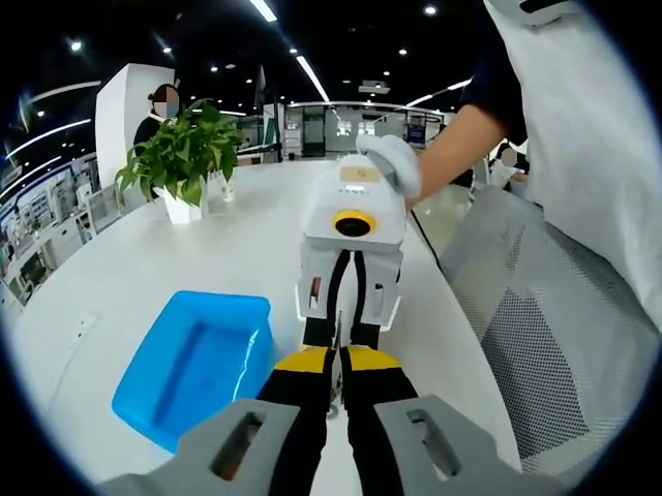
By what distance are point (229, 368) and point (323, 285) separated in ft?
0.435

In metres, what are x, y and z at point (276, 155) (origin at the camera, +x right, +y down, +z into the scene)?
(-0.545, -0.866, 1.856)

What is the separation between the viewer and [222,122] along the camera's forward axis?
1.488 ft

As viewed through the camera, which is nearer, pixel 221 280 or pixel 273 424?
pixel 273 424

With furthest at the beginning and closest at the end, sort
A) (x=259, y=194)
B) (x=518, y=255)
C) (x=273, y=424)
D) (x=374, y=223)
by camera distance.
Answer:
(x=259, y=194) → (x=518, y=255) → (x=374, y=223) → (x=273, y=424)

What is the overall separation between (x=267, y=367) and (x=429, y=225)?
2773 mm

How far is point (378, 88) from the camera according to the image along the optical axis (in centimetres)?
427.9

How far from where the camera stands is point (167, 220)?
0.550m

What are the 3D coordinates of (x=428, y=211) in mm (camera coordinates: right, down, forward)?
(1421, -565, 3078)

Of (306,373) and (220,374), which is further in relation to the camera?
(220,374)

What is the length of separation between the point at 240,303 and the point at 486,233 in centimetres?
33.6

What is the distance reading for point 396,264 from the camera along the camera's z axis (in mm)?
172

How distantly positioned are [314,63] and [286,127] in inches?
79.67

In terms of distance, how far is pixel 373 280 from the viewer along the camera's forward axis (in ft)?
0.556

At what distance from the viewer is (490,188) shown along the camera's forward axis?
0.270 meters

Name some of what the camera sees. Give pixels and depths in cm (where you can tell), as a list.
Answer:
- tweezers (334, 341)
- potted plant (181, 166): 40.7 cm

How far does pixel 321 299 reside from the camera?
6.58 inches

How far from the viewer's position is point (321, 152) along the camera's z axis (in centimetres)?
524.5
